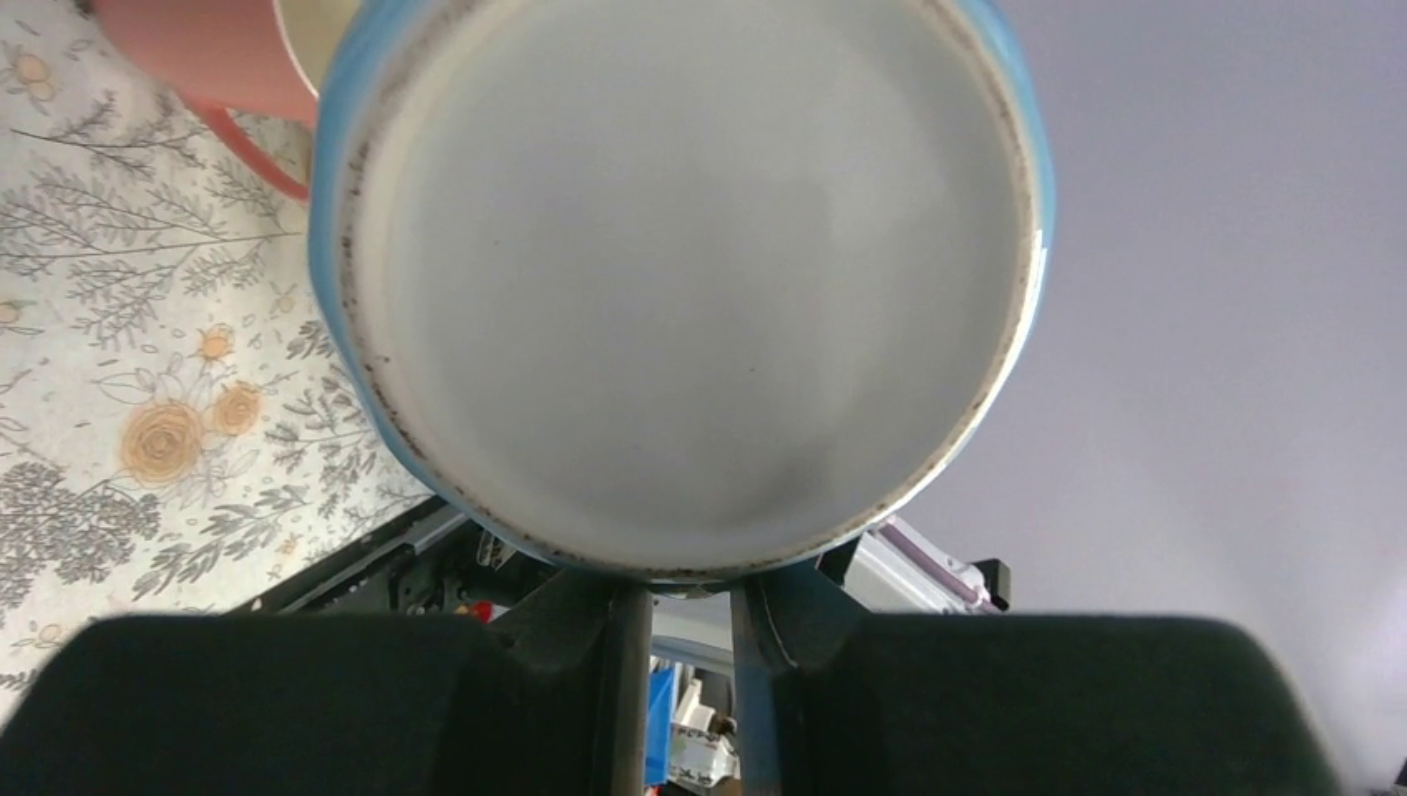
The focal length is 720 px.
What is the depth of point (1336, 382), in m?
0.698
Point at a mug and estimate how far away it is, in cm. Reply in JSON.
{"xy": [681, 223], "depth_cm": 7.1}
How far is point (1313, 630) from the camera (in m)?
0.766
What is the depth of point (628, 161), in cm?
7.0
